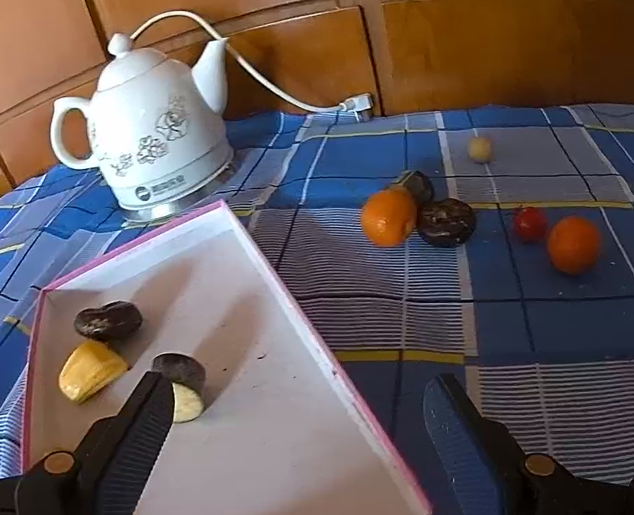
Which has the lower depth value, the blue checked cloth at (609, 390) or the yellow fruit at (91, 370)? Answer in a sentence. It looks like the blue checked cloth is nearer.
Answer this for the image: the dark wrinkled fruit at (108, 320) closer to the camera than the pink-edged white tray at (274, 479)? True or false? false
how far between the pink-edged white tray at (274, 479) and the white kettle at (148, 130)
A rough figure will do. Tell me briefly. Somewhere around 334 mm.
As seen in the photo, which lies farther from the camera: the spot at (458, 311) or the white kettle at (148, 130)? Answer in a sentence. That's the white kettle at (148, 130).
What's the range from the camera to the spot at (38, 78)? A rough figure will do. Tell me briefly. Somewhere near 557 mm.
